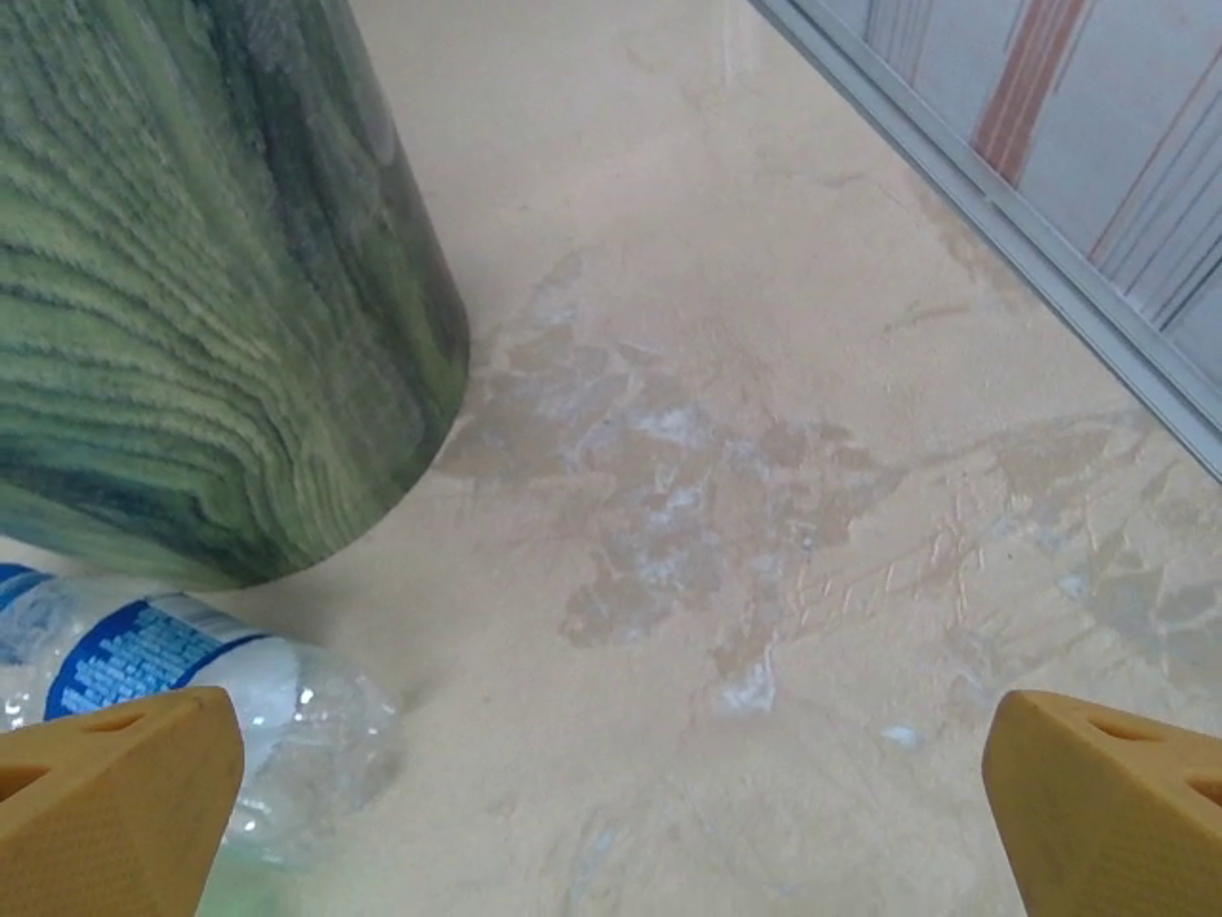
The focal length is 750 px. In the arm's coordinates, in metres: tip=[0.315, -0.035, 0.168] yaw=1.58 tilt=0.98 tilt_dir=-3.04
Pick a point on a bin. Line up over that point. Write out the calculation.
Bin: at (212, 287)
Going straight down, the gripper lands at: (681, 810)
Offset right in the picture ≈ -0.096 m
Offset up in the picture ≈ 0.100 m
Picture right, in the arm's axes = (cos(yaw), sin(yaw)) = (cos(1.58), sin(1.58)) = (-0.009, 1.000)
Picture up, in the arm's axes = (-sin(yaw), cos(yaw)) = (-1.000, -0.009)
Move = offset right × picture right + offset up × picture up = -0.096 × (-0.009, 1.000) + 0.100 × (-1.000, -0.009) = (-0.099, -0.097) m
Target = tip + move = (0.315, -0.035) + (-0.099, -0.097) = (0.216, -0.132) m
Length of the move = √((-0.099)² + (-0.097)²) = 0.139 m
Lined up before the move (within 0.02 m)? 0.139 ≥ 0.02, so no
